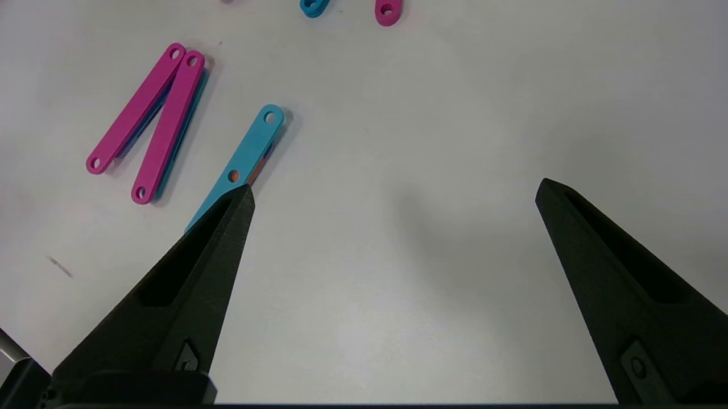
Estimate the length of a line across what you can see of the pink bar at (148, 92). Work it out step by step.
True size ≈ 12.9 cm
Edges: (91, 172), (182, 46)
Size in pixels = √((182 − 91)² + (172 − 46)²) = 155 px
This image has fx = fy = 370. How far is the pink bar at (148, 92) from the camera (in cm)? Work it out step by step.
Distance from the camera = focal length × true size ÷ size in pixels = 370 × 12.9 ÷ 155 = 30.8 cm
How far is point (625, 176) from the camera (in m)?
0.21
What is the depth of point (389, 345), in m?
0.23
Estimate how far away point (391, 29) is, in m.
0.27
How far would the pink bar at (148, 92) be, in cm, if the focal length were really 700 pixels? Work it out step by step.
Distance from the camera = focal length × true size ÷ size in pixels = 700 × 12.9 ÷ 155 = 58.3 cm
